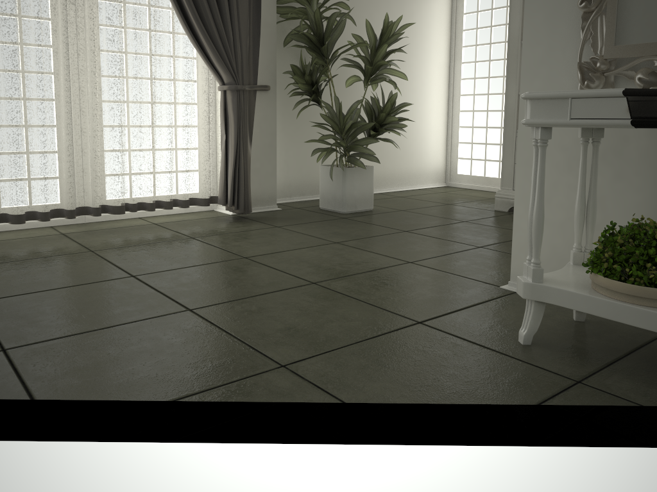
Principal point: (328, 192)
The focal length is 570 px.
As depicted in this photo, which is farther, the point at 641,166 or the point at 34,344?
the point at 641,166

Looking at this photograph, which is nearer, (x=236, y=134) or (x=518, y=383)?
(x=518, y=383)

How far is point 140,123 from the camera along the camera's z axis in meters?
3.75

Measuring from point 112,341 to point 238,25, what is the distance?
2.63 metres

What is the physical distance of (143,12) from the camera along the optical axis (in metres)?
3.67

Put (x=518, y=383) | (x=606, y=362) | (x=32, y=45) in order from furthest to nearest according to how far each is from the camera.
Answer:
1. (x=32, y=45)
2. (x=606, y=362)
3. (x=518, y=383)

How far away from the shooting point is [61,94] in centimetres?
342

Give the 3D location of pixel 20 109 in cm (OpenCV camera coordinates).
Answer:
(-176, -48, 323)

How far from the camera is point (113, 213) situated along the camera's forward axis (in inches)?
143

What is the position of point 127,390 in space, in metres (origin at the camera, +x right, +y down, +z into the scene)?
(-0.53, 0.52, 1.49)

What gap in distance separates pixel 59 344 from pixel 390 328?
1.07 m

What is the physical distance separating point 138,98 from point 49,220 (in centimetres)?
95

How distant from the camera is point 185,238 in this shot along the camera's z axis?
11.1ft

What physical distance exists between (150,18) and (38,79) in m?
0.80

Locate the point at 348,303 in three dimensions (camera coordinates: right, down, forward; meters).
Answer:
(0.08, 0.44, 2.21)

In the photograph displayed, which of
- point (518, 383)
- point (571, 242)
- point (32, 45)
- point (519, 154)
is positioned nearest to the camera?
point (518, 383)

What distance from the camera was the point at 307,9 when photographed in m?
4.00

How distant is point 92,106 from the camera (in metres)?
3.49

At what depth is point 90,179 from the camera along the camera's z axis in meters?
3.57

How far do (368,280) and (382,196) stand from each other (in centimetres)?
285

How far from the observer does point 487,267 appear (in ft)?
9.15

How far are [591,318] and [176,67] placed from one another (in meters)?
3.01

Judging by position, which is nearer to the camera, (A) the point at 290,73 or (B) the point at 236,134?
(B) the point at 236,134
